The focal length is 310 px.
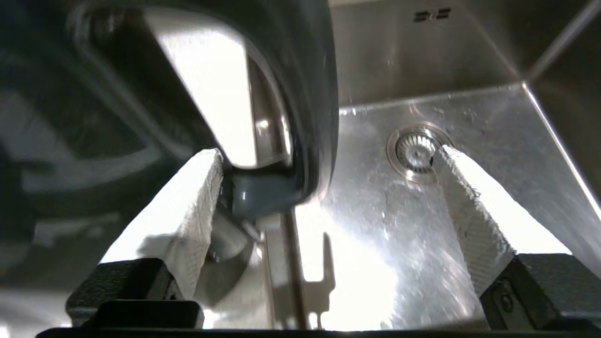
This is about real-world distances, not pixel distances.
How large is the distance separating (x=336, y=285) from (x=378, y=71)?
331 millimetres

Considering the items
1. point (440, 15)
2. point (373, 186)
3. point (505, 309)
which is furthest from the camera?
point (373, 186)

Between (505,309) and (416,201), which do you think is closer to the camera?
(505,309)

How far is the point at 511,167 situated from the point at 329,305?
36.9 cm

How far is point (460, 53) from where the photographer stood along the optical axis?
469mm

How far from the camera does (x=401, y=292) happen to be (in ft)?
1.424

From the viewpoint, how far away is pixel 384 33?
1.374ft

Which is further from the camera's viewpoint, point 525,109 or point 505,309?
point 525,109

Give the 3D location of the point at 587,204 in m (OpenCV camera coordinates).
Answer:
(0.443, 0.054, 0.468)

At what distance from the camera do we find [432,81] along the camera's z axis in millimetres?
517

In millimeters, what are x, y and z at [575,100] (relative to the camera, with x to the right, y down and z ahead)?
(429, -109, 473)

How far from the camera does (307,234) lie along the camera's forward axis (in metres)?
0.467

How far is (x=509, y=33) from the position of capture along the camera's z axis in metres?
0.446

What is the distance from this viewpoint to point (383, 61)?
463 millimetres

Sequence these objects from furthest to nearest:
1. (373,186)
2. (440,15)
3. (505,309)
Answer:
1. (373,186)
2. (440,15)
3. (505,309)

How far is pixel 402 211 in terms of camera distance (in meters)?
0.479

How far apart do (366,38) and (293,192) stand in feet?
1.113

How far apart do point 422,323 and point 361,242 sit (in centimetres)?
13.5

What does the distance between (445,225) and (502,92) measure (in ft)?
0.922

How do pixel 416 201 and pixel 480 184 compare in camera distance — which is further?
pixel 416 201

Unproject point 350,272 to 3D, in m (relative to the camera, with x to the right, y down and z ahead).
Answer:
(0.073, 0.150, 0.446)

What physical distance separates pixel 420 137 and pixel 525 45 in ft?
0.678

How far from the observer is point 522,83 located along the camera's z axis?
0.548m
